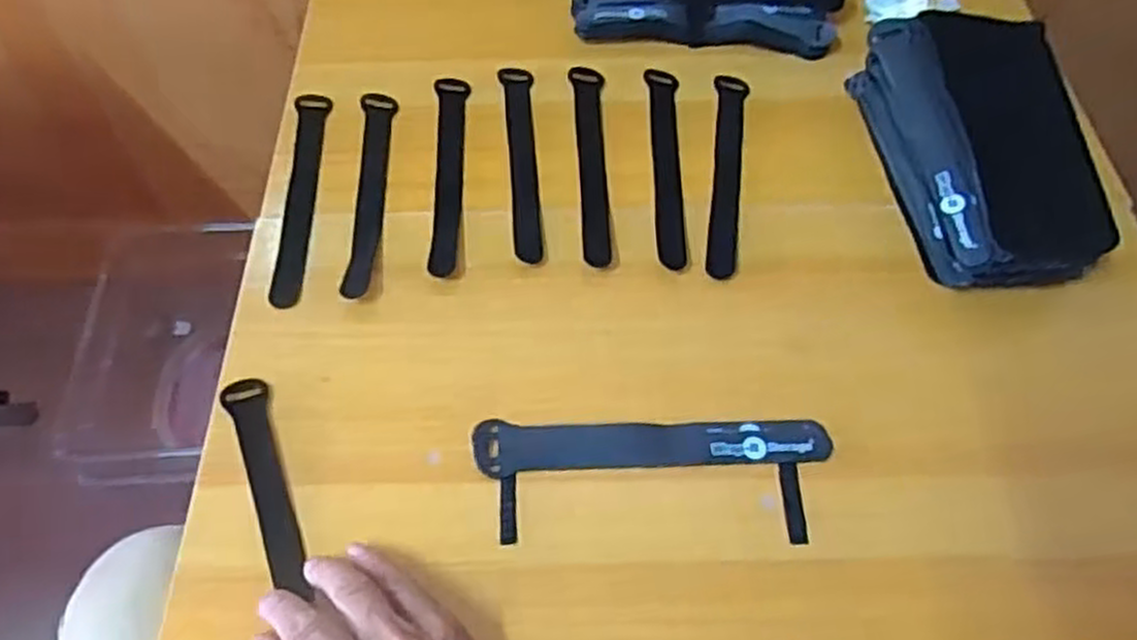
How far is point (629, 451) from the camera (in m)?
0.454
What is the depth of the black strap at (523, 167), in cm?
59.1
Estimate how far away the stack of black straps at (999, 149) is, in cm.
53.7
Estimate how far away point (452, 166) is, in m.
0.579
